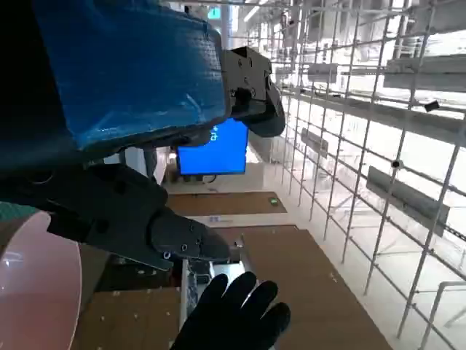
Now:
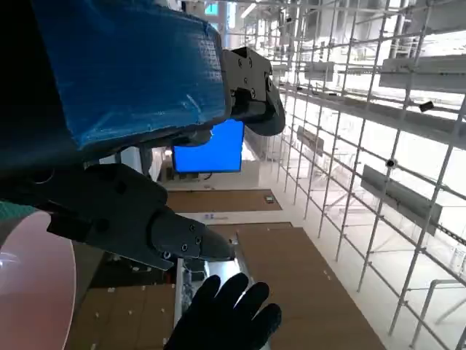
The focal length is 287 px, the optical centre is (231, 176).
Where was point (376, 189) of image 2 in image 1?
[382, 191]
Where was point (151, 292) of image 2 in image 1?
[157, 295]
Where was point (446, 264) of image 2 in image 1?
[455, 266]
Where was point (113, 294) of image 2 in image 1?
[119, 297]
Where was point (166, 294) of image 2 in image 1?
[171, 297]
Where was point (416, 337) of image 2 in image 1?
[425, 341]
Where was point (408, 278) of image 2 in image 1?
[415, 280]
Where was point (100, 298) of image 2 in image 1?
[106, 302]
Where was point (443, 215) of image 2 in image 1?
[450, 216]
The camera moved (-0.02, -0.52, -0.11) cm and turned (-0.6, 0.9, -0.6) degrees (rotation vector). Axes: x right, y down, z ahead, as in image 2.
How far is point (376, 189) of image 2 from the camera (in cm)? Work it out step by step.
Same point in image 1: (382, 191)
Lens distortion: small
Without the rotation = (382, 191) rotated by (0.6, -0.9, 0.6) degrees = (376, 189)
Shift in x = 376 − 376 = 0 px, too small to triangulate
Estimated depth ≈ 322.0 cm
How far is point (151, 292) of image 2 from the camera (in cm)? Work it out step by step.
Same point in image 1: (157, 295)
Lens distortion: small
Without the rotation = (157, 295) rotated by (0.6, -0.9, 0.6) degrees = (151, 291)
Shift in y = 291 − 292 = -1 px, too small to triangulate
Estimated depth ≈ 258.3 cm
